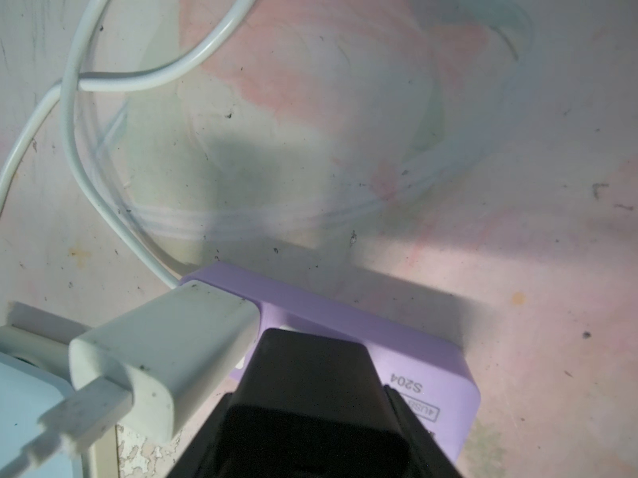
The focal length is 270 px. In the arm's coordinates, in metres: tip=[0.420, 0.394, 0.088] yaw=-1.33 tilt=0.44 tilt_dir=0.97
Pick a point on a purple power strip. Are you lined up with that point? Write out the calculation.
Purple power strip: pixel (420, 364)
Spot straight below the gripper: (339, 321)
Gap right in the image ≈ 0.042 m
Gap up in the image ≈ -0.002 m
Image right, in the arm's axes = (cos(yaw), sin(yaw)) = (cos(-1.33), sin(-1.33)) = (0.238, -0.971)
Image up, in the arm's axes = (-sin(yaw), cos(yaw)) = (0.971, 0.238)
Move = gap right × image right + gap up × image up = 0.042 × (0.238, -0.971) + (-0.002) × (0.971, 0.238) = (0.008, -0.041) m
Target = tip + move = (0.420, 0.394) + (0.008, -0.041) = (0.428, 0.353) m
Distance to move = √(0.008² + (-0.041)²) = 0.042 m
Lined up (within 0.02 m)? 0.042 ≥ 0.02, so no
